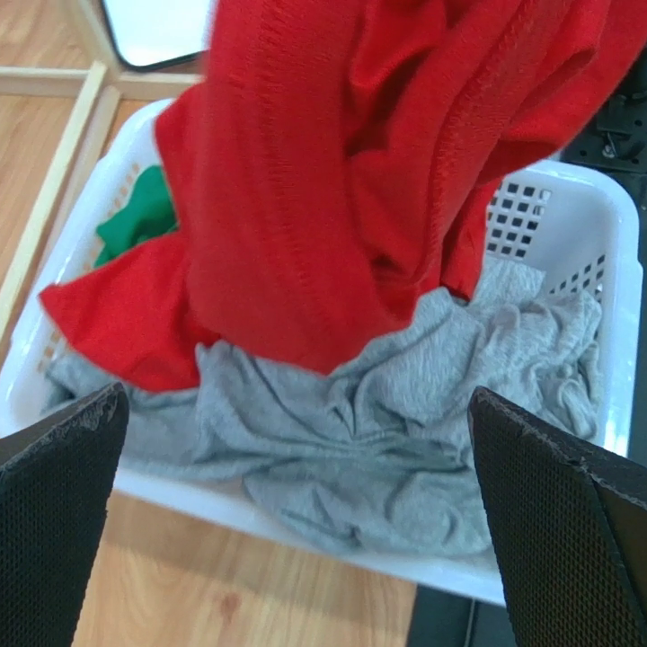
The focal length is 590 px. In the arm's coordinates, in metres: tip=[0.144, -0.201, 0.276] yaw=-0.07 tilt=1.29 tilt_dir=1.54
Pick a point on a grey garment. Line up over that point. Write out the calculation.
Grey garment: at (346, 446)
Where the gripper would land: (336, 488)
Gap right in the picture ≈ 0.005 m
Gap up in the picture ≈ 0.023 m
Picture right, in the arm's axes = (cos(yaw), sin(yaw)) = (cos(-0.07), sin(-0.07)) = (0.998, -0.070)
Picture up, in the arm's axes = (-sin(yaw), cos(yaw)) = (0.070, 0.998)
Move = gap right × picture right + gap up × picture up = 0.005 × (0.998, -0.070) + 0.023 × (0.070, 0.998) = (0.007, 0.023) m
Goal = tip + move = (0.144, -0.201) + (0.007, 0.023) = (0.151, -0.178) m
Length of the move = √(0.007² + 0.023²) = 0.024 m
Lined up before the move (within 0.02 m)? 0.024 ≥ 0.02, so no
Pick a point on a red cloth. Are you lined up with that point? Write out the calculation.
Red cloth: at (374, 104)
Where the gripper would land: (336, 488)
Gap right in the picture ≈ 0.022 m
Gap up in the picture ≈ 0.057 m
Picture right, in the arm's axes = (cos(yaw), sin(yaw)) = (cos(-0.07), sin(-0.07)) = (0.998, -0.070)
Picture up, in the arm's axes = (-sin(yaw), cos(yaw)) = (0.070, 0.998)
Move = gap right × picture right + gap up × picture up = 0.022 × (0.998, -0.070) + 0.057 × (0.070, 0.998) = (0.026, 0.055) m
Goal = tip + move = (0.144, -0.201) + (0.026, 0.055) = (0.170, -0.146) m
Length of the move = √(0.026² + 0.055²) = 0.061 m
Lined up (within 0.02 m)? 0.061 ≥ 0.02, so no
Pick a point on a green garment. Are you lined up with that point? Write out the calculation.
Green garment: at (142, 221)
Where the gripper would land: (336, 488)
Gap right in the picture ≈ -0.121 m
Gap up in the picture ≈ 0.167 m
Picture right, in the arm's axes = (cos(yaw), sin(yaw)) = (cos(-0.07), sin(-0.07)) = (0.998, -0.070)
Picture up, in the arm's axes = (-sin(yaw), cos(yaw)) = (0.070, 0.998)
Move = gap right × picture right + gap up × picture up = -0.121 × (0.998, -0.070) + 0.167 × (0.070, 0.998) = (-0.109, 0.175) m
Goal = tip + move = (0.144, -0.201) + (-0.109, 0.175) = (0.035, -0.026) m
Length of the move = √((-0.109)² + 0.175²) = 0.206 m
Lined up (within 0.02 m)? 0.206 ≥ 0.02, so no
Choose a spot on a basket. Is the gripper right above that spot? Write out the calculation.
Basket: at (562, 214)
Where the gripper would land: (336, 488)
Gap right in the picture ≈ 0.149 m
Gap up in the picture ≈ 0.182 m
Picture right, in the arm's axes = (cos(yaw), sin(yaw)) = (cos(-0.07), sin(-0.07)) = (0.998, -0.070)
Picture up, in the arm's axes = (-sin(yaw), cos(yaw)) = (0.070, 0.998)
Move = gap right × picture right + gap up × picture up = 0.149 × (0.998, -0.070) + 0.182 × (0.070, 0.998) = (0.161, 0.171) m
Goal = tip + move = (0.144, -0.201) + (0.161, 0.171) = (0.305, -0.030) m
Length of the move = √(0.161² + 0.171²) = 0.235 m
Lined up (within 0.02 m)? 0.235 ≥ 0.02, so no
